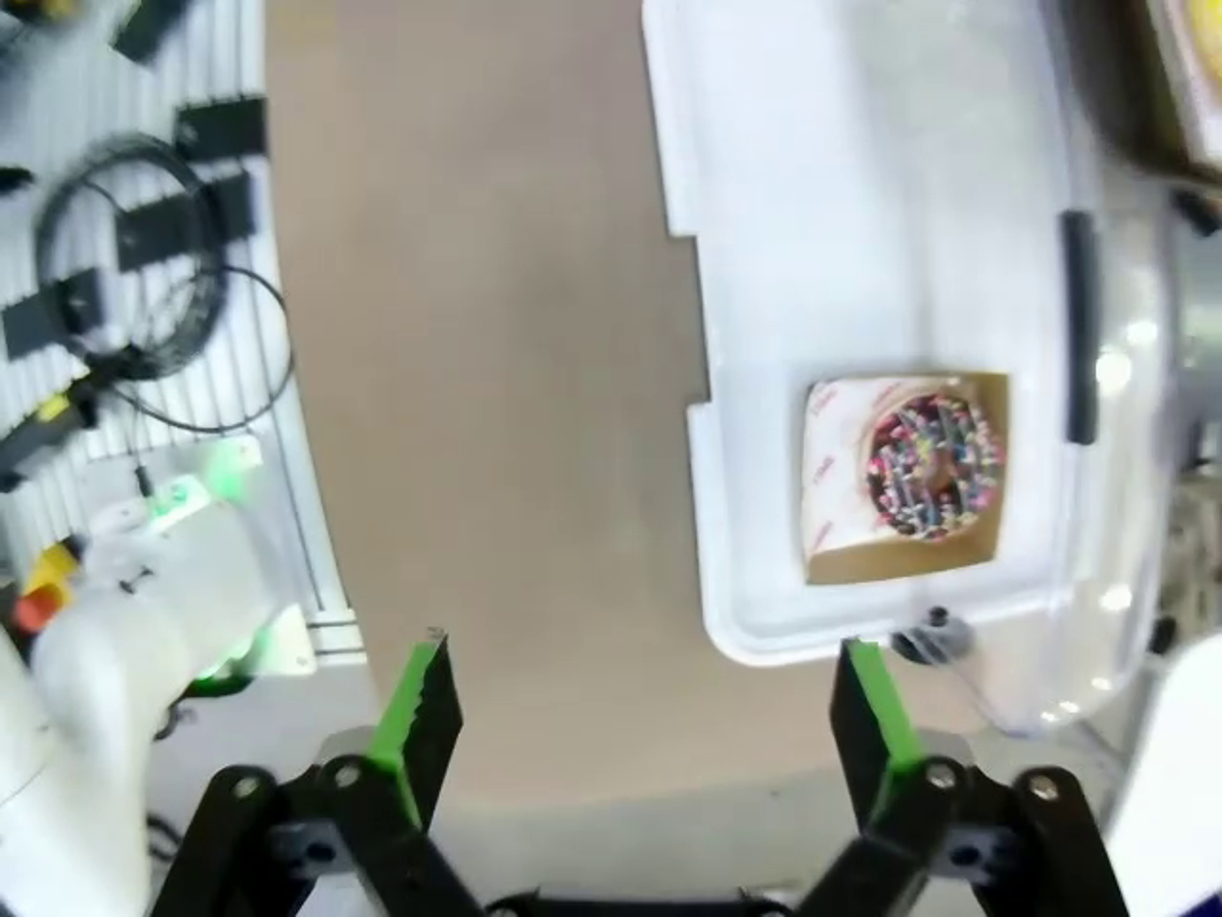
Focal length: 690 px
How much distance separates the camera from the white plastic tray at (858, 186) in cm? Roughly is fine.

38cm.

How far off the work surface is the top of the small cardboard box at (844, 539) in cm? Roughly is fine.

4cm.

